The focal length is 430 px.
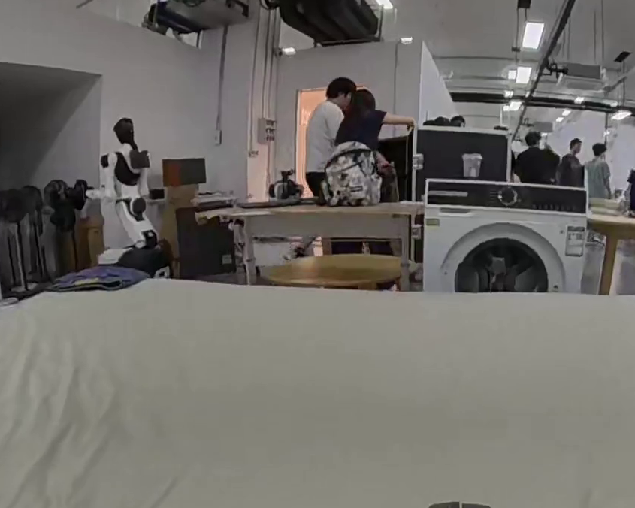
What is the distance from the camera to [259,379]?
23.56 inches

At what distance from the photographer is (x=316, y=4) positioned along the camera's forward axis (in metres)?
5.239

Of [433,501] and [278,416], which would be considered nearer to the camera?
[433,501]

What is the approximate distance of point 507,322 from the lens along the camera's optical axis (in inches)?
30.15

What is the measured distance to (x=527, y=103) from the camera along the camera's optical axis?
7.179 metres

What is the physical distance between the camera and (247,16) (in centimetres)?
613.9

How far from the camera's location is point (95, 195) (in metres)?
3.875

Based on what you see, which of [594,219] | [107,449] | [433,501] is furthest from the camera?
[594,219]

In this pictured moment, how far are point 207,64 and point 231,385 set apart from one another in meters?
6.963

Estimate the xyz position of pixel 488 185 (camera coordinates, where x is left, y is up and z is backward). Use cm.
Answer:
(-58.5, 25.5, -140.9)

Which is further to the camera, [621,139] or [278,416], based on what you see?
[621,139]

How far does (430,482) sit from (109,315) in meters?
0.838

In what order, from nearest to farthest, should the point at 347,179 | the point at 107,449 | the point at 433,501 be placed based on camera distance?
the point at 433,501, the point at 107,449, the point at 347,179

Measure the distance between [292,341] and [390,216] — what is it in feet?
3.752

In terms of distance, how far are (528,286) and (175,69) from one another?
6131 millimetres

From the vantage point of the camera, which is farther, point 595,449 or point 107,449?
point 107,449

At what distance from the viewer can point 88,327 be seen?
0.862 m

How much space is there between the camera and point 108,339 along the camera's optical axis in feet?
2.569

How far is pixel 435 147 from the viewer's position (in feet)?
10.282

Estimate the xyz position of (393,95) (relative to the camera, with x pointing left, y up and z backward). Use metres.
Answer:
(-1.039, 2.473, -6.338)

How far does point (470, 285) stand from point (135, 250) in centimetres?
332.3

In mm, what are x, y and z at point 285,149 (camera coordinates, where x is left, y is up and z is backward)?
(577, 1719, -7084)

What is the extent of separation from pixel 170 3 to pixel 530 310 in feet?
20.751
